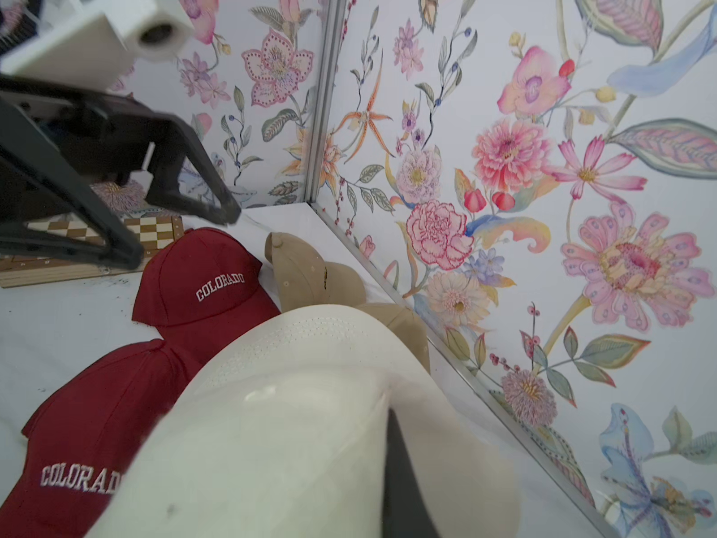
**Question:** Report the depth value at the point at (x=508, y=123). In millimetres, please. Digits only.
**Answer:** 441

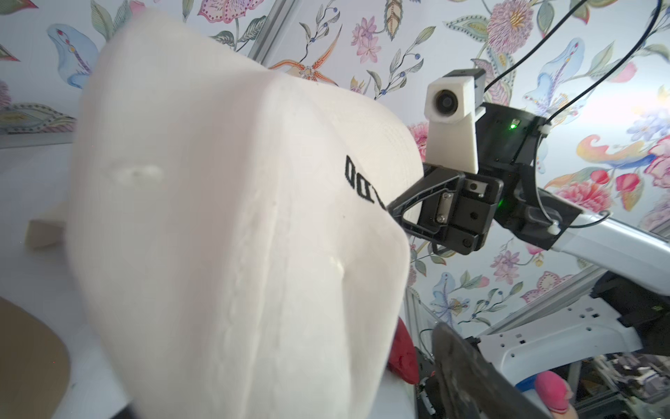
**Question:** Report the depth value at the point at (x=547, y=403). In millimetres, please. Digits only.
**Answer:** 668

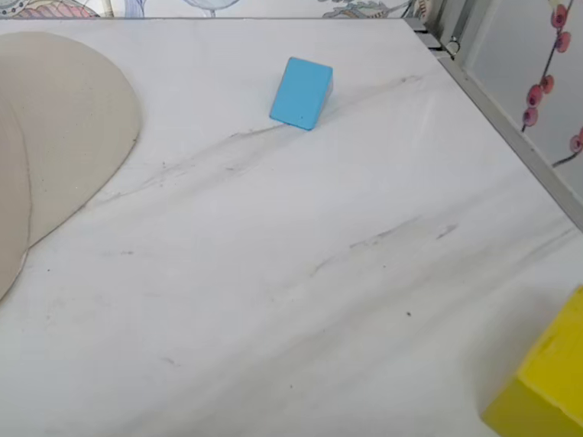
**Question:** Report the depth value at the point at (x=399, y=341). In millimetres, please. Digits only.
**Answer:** 235

